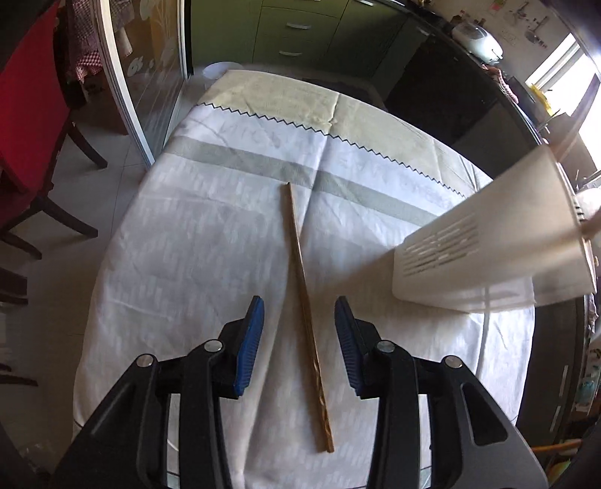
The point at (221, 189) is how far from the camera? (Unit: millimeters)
Looks like 177 millimeters.
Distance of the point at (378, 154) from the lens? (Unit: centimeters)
23.0 centimeters or so.
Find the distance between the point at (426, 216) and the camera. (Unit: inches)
8.7 inches or so.
